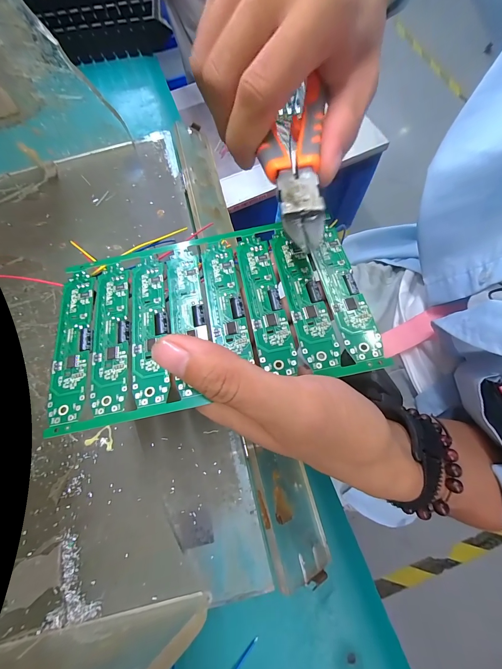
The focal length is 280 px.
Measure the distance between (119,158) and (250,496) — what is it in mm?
331

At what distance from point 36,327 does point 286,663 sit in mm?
291

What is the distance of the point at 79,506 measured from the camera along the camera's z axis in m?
0.189

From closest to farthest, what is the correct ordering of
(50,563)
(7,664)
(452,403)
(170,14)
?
(7,664), (50,563), (452,403), (170,14)

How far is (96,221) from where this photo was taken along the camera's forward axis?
26.7cm

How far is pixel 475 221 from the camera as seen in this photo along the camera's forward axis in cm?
24.2

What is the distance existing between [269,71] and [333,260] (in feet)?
0.290

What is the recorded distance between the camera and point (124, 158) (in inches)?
11.37

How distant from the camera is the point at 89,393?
13.4 cm

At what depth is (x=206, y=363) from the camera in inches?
4.41

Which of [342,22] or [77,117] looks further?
[77,117]

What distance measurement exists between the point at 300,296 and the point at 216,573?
0.168 meters

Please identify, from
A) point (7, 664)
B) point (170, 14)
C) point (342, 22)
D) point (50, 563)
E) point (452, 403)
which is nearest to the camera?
point (342, 22)

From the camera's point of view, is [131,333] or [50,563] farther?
[50,563]

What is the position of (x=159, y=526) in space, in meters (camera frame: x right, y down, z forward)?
(-0.058, 0.122, 0.180)

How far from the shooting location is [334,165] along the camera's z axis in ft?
0.478

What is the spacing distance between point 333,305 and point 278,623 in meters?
0.196

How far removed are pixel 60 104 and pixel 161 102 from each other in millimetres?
123

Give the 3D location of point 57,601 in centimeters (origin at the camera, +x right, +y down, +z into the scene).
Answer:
(-11.9, 16.4, 17.3)

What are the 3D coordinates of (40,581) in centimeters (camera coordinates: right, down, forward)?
(-13.1, 15.5, 17.6)

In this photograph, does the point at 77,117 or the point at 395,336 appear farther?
the point at 395,336

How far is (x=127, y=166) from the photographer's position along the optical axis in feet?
0.932

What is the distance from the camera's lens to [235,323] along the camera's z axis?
14.3cm
